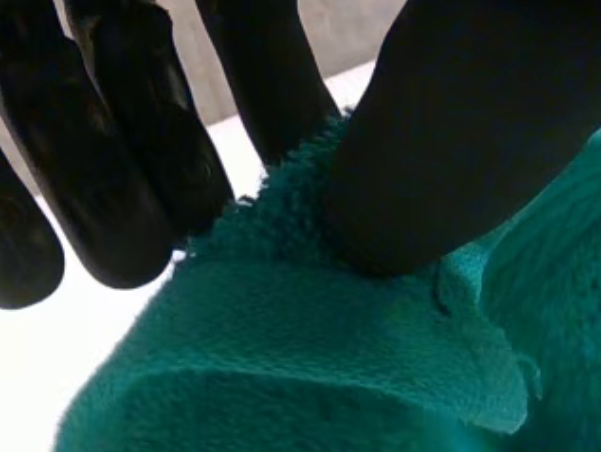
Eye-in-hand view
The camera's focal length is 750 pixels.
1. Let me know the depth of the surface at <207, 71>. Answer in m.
~0.683 m
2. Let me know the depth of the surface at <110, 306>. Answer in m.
~0.398 m
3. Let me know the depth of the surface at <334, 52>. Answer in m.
~0.734 m
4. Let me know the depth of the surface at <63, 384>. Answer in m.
~0.337 m
